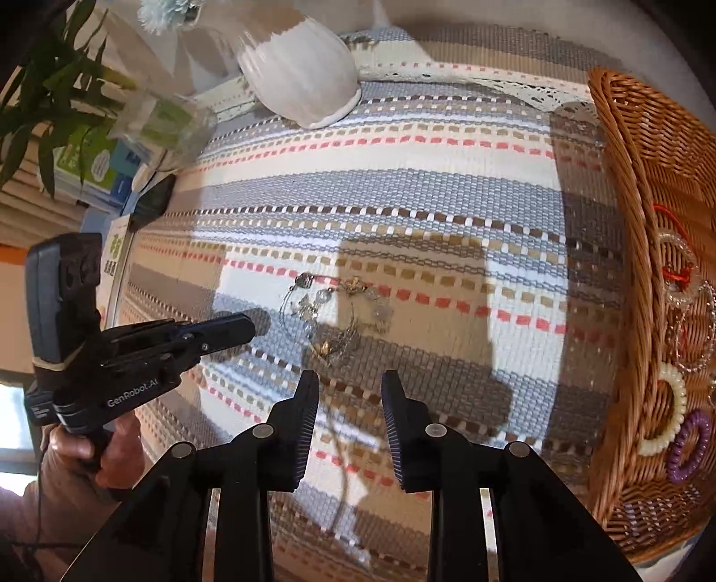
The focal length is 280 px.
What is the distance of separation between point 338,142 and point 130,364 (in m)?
0.235

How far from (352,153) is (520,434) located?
0.797 ft

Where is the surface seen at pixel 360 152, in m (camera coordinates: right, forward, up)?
(0.007, 0.207, 0.129)

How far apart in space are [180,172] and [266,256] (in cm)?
30.4

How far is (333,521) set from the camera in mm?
166

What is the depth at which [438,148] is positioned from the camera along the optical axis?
17.8 centimetres

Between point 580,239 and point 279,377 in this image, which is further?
point 279,377

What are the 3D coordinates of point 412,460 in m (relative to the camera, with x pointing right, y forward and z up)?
(0.017, 0.070, -0.044)

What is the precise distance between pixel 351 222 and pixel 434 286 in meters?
0.079

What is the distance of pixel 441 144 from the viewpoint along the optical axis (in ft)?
0.584

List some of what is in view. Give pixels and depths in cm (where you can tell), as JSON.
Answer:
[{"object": "cream beaded bracelet", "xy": [669, 409]}, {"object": "purple coil band", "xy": [689, 447]}, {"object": "wicker basket", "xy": [626, 188]}, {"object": "white ribbed vase", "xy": [300, 71], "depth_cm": 15.5}, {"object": "striped woven cloth", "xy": [402, 188], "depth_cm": 18.6}]

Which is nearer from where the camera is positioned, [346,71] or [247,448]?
[247,448]

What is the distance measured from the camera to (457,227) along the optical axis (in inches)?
6.54

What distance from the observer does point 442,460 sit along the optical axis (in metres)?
0.064

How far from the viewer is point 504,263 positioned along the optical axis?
0.150m

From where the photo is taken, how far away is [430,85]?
189 mm

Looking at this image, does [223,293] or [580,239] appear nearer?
[580,239]

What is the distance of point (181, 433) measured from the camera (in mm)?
253
